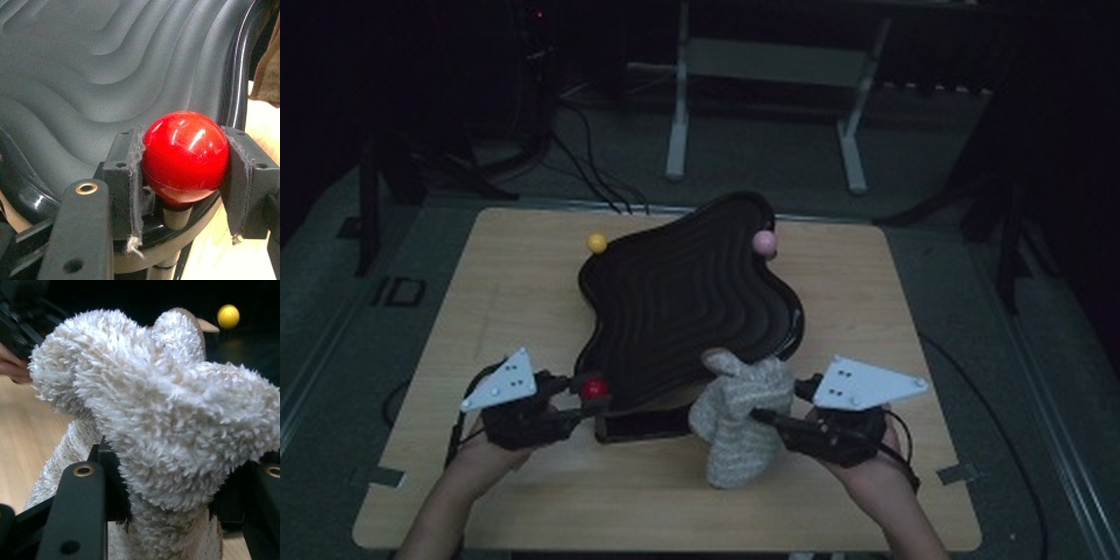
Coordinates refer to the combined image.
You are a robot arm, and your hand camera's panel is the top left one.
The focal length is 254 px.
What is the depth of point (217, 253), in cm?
21.2
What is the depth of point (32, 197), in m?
0.095
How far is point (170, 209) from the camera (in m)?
0.097
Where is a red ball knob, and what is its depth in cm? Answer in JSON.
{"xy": [184, 156], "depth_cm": 8.5}
